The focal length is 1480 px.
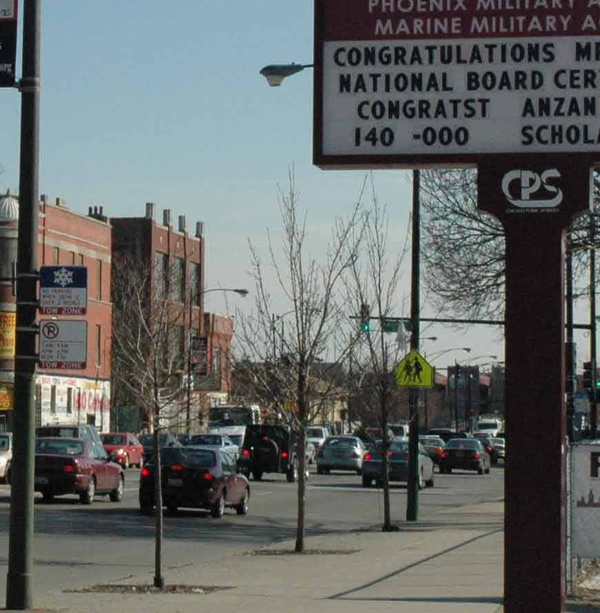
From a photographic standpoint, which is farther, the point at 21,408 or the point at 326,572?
the point at 326,572

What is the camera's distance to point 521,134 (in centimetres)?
875

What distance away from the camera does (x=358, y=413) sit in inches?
1314

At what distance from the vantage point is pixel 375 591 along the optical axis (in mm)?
16236

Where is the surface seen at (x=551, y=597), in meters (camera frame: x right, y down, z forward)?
(1.42, 1.65, 8.30)

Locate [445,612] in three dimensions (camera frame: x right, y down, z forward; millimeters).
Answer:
(1386, 2912, 13959)

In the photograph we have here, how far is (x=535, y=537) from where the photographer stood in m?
8.32

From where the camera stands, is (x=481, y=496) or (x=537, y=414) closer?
(x=537, y=414)

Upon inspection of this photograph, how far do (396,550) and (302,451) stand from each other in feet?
7.05

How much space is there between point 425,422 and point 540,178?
222ft

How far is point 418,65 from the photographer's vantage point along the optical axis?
29.5 feet

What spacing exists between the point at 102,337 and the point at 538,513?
70.0 meters

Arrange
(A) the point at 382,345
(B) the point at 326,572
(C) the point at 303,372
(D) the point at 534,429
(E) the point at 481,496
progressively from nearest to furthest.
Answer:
(D) the point at 534,429, (B) the point at 326,572, (C) the point at 303,372, (A) the point at 382,345, (E) the point at 481,496

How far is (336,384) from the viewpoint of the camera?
26583 millimetres

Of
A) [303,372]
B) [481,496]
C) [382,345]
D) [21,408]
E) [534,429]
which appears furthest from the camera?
[481,496]

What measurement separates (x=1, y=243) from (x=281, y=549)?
165 feet

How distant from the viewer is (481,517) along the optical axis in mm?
32691

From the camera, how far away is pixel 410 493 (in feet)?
102

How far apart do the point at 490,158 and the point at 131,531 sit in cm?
1925

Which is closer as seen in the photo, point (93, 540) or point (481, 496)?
point (93, 540)

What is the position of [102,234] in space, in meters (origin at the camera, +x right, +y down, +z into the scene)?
(-10.64, -3.90, 80.19)

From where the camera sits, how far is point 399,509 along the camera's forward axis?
3547 centimetres

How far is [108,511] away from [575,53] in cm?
2498
